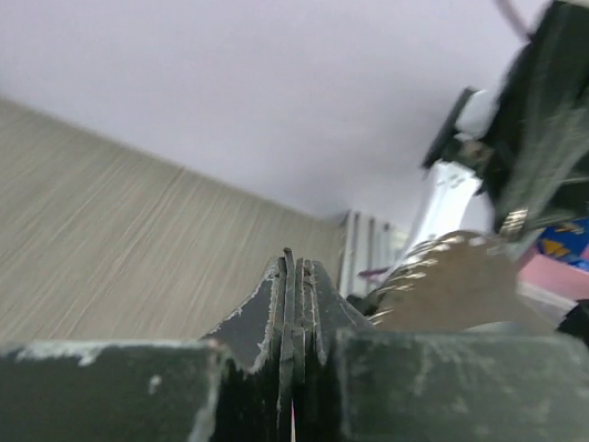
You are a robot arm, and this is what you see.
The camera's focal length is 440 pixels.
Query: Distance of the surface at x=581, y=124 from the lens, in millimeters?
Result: 191 mm.
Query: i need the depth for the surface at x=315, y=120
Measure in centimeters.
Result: 70.3 cm.
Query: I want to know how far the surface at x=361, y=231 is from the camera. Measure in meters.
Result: 0.761 m.
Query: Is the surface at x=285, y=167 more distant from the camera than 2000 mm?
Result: No.
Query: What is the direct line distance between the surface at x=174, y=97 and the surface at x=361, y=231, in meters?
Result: 0.386 m.
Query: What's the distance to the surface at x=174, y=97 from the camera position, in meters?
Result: 0.716 m.
